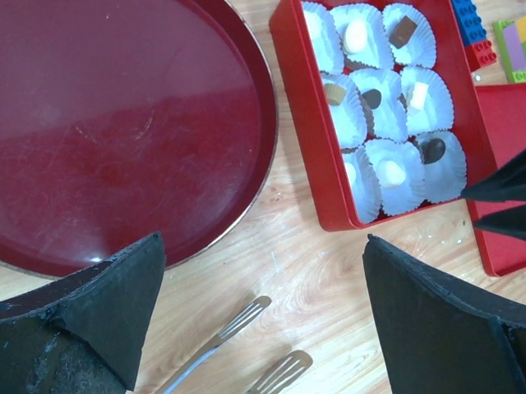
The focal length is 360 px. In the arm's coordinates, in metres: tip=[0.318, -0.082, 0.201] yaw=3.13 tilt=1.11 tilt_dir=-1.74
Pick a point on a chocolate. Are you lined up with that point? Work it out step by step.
Chocolate: pixel (407, 26)
Spot straight below the gripper: (199, 256)
Offset right in the picture: about 0.233 m
Offset up in the picture: about 0.283 m
Picture right, in the arm's axes = (cos(yaw), sin(yaw)) = (cos(3.13), sin(3.13)) = (-1.000, 0.012)
Picture up, in the arm's axes = (-sin(yaw), cos(yaw)) = (-0.012, -1.000)
Move = offset right * picture right + offset up * picture up = 0.233 * (-1.000, 0.012) + 0.283 * (-0.012, -1.000) = (-0.236, -0.280) m
Goal = tip + move = (0.318, -0.082) + (-0.236, -0.280) = (0.082, -0.362) m
Length of the move = sqrt((-0.236)^2 + (-0.280)^2) = 0.366 m
Lined up (within 0.02 m)? 0.366 >= 0.02, so no
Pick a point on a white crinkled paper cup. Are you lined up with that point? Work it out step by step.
White crinkled paper cup: pixel (416, 53)
Spot straight below the gripper: (199, 256)
Offset right in the picture: about 0.245 m
Offset up in the picture: about 0.250 m
Picture right, in the arm's axes = (cos(yaw), sin(yaw)) = (cos(3.13), sin(3.13)) = (-1.000, 0.012)
Picture up, in the arm's axes = (-sin(yaw), cos(yaw)) = (-0.012, -1.000)
Move = offset right * picture right + offset up * picture up = 0.245 * (-1.000, 0.012) + 0.250 * (-0.012, -1.000) = (-0.248, -0.247) m
Goal = tip + move = (0.318, -0.082) + (-0.248, -0.247) = (0.070, -0.329) m
Length of the move = sqrt((-0.248)^2 + (-0.247)^2) = 0.350 m
Lined up (within 0.02 m)? 0.350 >= 0.02, so no
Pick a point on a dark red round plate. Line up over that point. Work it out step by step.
Dark red round plate: pixel (94, 110)
Spot straight below the gripper: (199, 256)
Offset right in the picture: about -0.099 m
Offset up in the picture: about 0.124 m
Picture right, in the arm's axes = (cos(yaw), sin(yaw)) = (cos(3.13), sin(3.13)) = (-1.000, 0.012)
Picture up, in the arm's axes = (-sin(yaw), cos(yaw)) = (-0.012, -1.000)
Move = offset right * picture right + offset up * picture up = -0.099 * (-1.000, 0.012) + 0.124 * (-0.012, -1.000) = (0.098, -0.125) m
Goal = tip + move = (0.318, -0.082) + (0.098, -0.125) = (0.416, -0.207) m
Length of the move = sqrt(0.098^2 + (-0.125)^2) = 0.159 m
Lined up before the move (within 0.02 m)? 0.159 >= 0.02, so no
